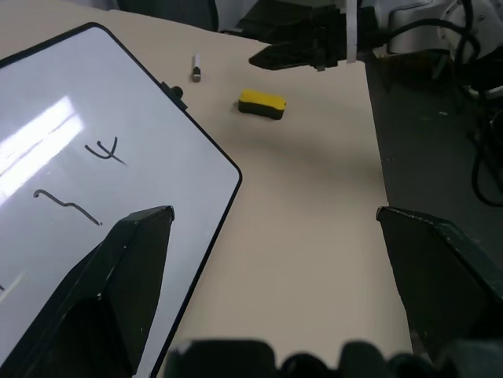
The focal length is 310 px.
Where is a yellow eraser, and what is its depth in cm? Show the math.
Location: (261, 104)
Edge pixels: (238, 99), (284, 109)
Size in the image = sqrt((284 - 238)^2 + (109 - 99)^2) = 47 px
Physical size ≈ 6.6 cm
Distance = focal length * physical size / size in the image = 310 * 6.6 / 47 = 43.5 cm
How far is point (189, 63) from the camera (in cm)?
53.6
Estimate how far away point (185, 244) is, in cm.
26.6
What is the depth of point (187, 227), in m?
0.274
